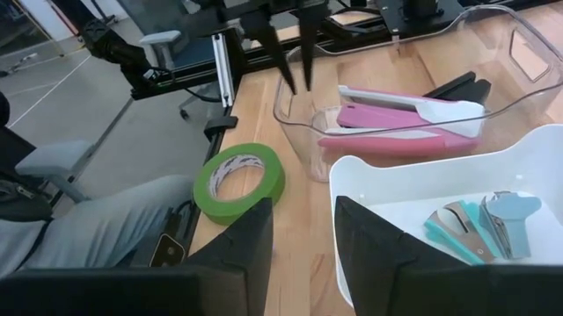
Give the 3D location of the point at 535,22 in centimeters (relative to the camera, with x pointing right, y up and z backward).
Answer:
(39.7, 21.3, -43.6)

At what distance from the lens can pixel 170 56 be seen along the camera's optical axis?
1741 millimetres

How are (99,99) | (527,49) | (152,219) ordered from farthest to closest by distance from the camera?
(99,99) > (152,219) > (527,49)

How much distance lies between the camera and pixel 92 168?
2.169 m

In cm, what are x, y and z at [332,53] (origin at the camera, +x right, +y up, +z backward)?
(10.4, 20.3, -54.1)

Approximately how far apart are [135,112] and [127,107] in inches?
6.75

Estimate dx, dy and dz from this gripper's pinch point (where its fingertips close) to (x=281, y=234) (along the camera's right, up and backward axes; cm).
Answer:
(-0.7, -6.5, -20.7)

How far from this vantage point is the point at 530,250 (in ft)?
0.703

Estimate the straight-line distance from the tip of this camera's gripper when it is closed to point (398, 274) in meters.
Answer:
0.051

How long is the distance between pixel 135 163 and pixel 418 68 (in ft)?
6.673

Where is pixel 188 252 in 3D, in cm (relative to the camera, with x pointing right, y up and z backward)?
(-10.6, -11.0, -33.5)

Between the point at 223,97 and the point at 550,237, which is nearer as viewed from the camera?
the point at 550,237

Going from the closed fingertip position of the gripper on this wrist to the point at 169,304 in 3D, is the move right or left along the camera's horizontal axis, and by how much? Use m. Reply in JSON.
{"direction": "left", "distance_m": 0.024}

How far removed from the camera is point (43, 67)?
4.177m

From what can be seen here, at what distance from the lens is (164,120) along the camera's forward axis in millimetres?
2323

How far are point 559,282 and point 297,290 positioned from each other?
0.853 ft

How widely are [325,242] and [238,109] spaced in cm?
30.9

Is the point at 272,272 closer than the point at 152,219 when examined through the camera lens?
Yes

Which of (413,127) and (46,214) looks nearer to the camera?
(413,127)

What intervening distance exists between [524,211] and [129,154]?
2.339 m

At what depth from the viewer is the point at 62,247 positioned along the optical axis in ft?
2.112

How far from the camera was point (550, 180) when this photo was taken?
24.1 centimetres

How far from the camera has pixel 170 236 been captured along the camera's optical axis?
0.314 meters

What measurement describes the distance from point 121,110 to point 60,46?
2991mm

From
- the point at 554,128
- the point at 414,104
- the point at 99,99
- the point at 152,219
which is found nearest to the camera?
the point at 554,128

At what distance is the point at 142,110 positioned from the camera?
2577 millimetres

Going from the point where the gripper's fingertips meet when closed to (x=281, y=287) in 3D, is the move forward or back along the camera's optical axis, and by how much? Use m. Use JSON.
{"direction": "forward", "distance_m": 0.168}
